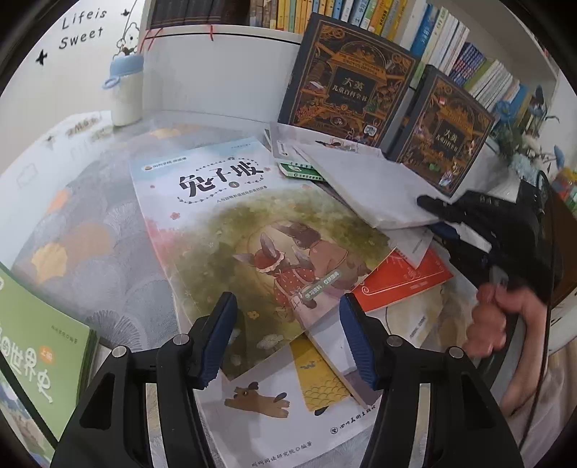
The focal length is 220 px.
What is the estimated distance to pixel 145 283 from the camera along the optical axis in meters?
0.131

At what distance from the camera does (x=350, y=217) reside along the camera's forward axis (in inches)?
7.85

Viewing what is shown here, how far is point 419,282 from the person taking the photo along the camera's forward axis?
18.0 cm

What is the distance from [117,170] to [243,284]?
21.3 cm

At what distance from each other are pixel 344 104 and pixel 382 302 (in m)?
0.337

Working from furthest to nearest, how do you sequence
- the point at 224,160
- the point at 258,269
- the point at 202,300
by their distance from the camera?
the point at 224,160
the point at 258,269
the point at 202,300

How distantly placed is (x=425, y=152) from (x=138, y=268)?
488 mm

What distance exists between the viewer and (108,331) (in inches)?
3.97

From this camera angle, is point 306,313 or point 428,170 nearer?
point 306,313

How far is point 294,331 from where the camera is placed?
0.122 m

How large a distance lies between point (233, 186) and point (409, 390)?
19.9 cm

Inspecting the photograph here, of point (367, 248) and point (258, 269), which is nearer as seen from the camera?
point (258, 269)

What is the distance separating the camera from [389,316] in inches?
6.05

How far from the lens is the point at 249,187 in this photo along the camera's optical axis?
0.665ft

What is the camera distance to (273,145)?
0.851ft

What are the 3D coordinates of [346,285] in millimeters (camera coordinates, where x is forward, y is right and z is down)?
(149, 42, 32)

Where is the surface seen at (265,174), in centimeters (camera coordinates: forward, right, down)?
(22.4, -2.2, -6.9)

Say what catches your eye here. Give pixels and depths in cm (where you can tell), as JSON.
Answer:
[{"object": "rabbit picture book", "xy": [245, 230], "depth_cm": 16.6}, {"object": "white book", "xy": [364, 183], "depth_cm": 22.9}, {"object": "table", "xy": [90, 230]}]
